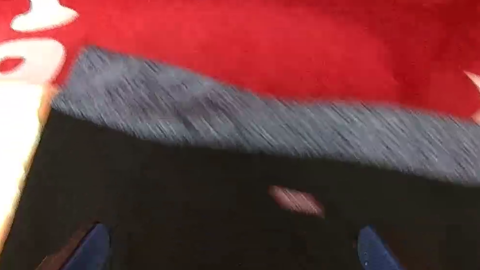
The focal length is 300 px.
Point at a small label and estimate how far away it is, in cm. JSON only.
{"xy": [297, 199], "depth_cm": 13.9}
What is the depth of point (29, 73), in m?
0.217
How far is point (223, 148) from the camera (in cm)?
14.9
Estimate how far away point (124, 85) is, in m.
0.160
